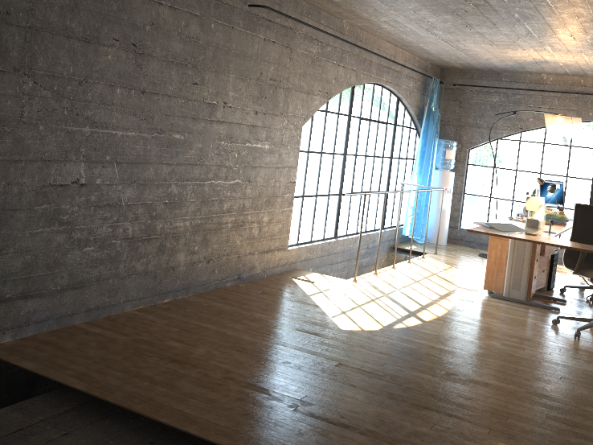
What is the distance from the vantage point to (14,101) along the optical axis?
11.8 ft

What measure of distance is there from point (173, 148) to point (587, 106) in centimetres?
672

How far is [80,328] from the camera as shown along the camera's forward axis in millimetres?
4285

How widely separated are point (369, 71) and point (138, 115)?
401cm

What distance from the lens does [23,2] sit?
3.53 metres

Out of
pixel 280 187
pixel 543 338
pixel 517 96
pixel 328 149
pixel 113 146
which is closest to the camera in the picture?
pixel 113 146

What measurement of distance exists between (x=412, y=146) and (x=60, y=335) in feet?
80.5

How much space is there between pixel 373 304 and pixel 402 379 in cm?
178

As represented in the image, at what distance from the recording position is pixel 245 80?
5.61 m

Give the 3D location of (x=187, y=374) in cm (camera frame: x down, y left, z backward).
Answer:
(78, 57, -379)

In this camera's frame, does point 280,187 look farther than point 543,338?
Yes

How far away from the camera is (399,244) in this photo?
9.74 metres

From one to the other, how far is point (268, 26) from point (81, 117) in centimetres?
226

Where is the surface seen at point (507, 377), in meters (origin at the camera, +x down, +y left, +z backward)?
(0.92, -1.27, -4.53)

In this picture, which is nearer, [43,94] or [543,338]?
[43,94]

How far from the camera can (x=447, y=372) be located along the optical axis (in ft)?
14.6

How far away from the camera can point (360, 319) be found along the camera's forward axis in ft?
17.8

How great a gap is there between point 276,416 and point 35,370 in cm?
120

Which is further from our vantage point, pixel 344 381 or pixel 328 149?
pixel 328 149

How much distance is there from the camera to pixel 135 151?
4.56 meters

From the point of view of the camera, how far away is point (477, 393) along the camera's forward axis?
4.16 metres

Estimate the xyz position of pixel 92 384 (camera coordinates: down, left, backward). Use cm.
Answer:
(77, 98, -348)

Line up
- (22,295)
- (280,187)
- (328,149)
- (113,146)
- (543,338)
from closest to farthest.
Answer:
(22,295), (113,146), (543,338), (280,187), (328,149)
